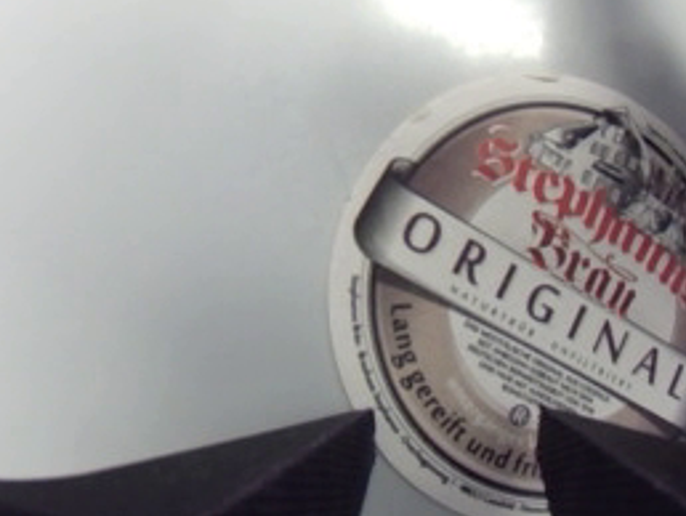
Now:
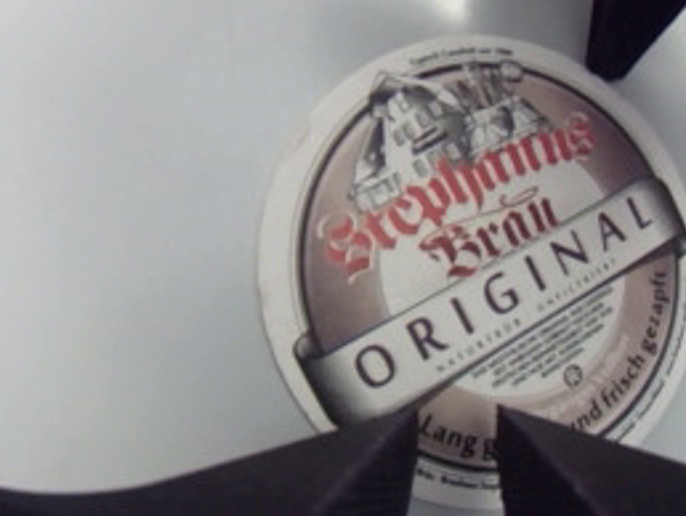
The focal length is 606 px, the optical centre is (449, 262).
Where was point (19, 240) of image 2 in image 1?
out of view
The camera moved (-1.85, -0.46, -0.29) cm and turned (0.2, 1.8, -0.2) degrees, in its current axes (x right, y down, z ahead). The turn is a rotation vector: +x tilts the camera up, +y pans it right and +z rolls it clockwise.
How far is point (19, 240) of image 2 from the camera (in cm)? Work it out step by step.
Match in image 1: out of view, so can't triangulate
Depth by eye ≈ 9.5 cm
